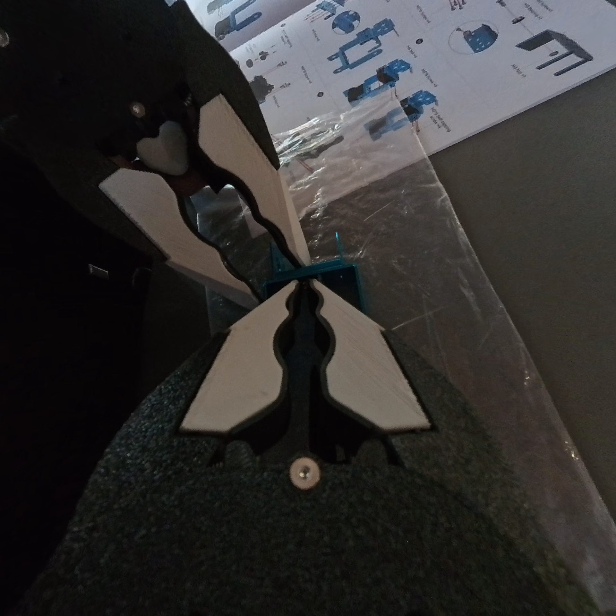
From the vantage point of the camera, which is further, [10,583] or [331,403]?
[10,583]

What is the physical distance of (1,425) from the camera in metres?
0.125

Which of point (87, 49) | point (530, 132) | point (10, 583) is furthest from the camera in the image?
point (530, 132)

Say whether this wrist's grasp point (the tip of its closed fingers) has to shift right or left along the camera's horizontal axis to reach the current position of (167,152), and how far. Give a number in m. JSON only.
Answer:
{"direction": "left", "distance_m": 0.074}

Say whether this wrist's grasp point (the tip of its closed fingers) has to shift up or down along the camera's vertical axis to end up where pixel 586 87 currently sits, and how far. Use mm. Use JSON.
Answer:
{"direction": "up", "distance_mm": 125}

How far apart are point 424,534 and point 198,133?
15.9 centimetres

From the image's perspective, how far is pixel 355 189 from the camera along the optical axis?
18.5 cm

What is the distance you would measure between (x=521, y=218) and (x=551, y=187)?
0.086ft

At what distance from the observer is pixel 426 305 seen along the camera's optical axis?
0.154 metres

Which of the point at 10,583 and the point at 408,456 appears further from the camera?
the point at 10,583

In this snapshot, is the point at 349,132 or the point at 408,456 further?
the point at 349,132

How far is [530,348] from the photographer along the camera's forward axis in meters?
0.136

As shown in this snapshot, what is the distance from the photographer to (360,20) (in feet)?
0.731

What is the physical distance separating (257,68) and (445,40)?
0.159 metres

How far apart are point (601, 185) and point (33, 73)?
0.276 m

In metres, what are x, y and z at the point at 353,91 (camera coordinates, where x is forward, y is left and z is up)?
(0.209, -0.036, 0.175)

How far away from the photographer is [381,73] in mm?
207

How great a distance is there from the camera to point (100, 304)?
179 millimetres

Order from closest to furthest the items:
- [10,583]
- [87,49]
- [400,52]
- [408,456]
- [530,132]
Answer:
[408,456], [87,49], [10,583], [530,132], [400,52]

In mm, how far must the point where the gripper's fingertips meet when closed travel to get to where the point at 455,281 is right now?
88

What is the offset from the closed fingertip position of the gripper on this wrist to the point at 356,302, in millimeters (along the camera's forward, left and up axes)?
(10, -31, -12)

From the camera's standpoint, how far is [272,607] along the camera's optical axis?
37 mm

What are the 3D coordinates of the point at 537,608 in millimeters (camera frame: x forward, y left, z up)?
(37, -33, -43)

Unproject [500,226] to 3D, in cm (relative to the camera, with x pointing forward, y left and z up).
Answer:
(15.5, -11.6, 4.9)

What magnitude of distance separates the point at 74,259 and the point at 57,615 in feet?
0.628

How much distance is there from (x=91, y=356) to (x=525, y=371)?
0.841ft

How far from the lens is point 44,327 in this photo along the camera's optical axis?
14.8 cm
